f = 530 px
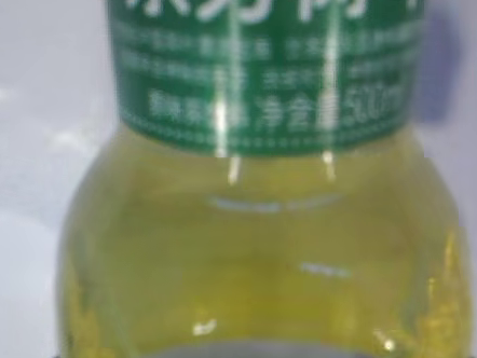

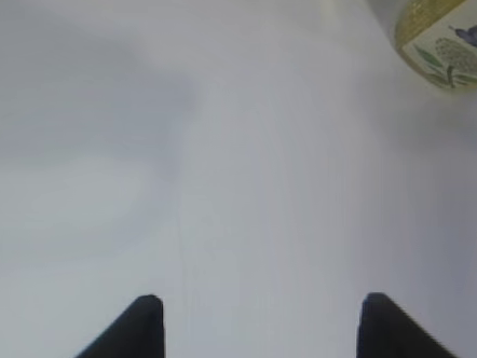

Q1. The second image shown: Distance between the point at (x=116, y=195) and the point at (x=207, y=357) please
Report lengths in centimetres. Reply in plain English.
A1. In the real scene, the point at (x=116, y=195) and the point at (x=207, y=357) are separated by 10.0cm, point to point.

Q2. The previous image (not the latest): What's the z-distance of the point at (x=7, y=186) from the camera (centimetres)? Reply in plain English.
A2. From where the picture was taken, the point at (x=7, y=186) is about 14.2cm away.

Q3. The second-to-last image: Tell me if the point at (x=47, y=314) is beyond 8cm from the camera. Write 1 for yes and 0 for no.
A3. 1

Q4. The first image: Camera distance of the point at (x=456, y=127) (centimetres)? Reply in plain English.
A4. The depth of the point at (x=456, y=127) is 13.3cm.

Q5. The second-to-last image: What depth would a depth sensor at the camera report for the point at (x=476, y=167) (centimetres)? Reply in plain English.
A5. The camera is separated from the point at (x=476, y=167) by 13.7cm.

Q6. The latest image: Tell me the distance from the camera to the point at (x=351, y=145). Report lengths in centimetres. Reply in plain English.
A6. The point at (x=351, y=145) lies at roughly 29.2cm from the camera.

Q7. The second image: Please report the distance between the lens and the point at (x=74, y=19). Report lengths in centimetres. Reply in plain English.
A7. The camera is separated from the point at (x=74, y=19) by 28.4cm.

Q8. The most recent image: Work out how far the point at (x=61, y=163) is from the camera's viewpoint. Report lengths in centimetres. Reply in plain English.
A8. Seen from the camera, the point at (x=61, y=163) lies at a depth of 28.3cm.

